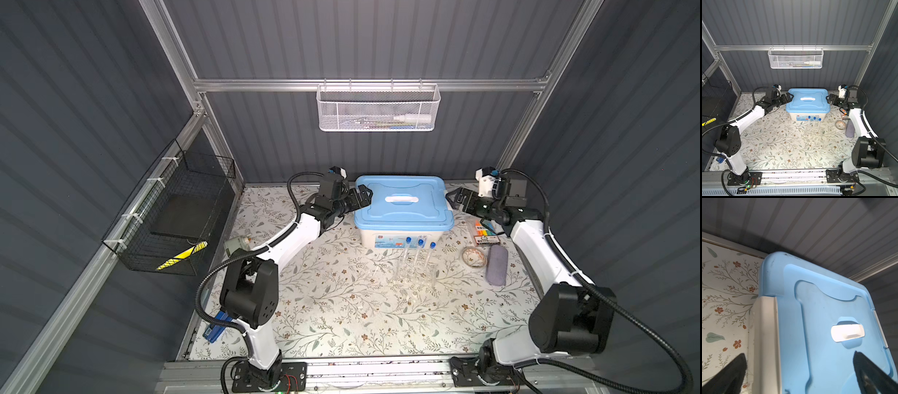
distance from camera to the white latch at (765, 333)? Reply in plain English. The white latch at (765, 333) appears at a camera distance of 0.116 m.
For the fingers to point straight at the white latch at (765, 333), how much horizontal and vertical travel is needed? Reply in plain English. Aiming the tool tip at the white latch at (765, 333) without moving forward requires 0.036 m left and 0.002 m up.
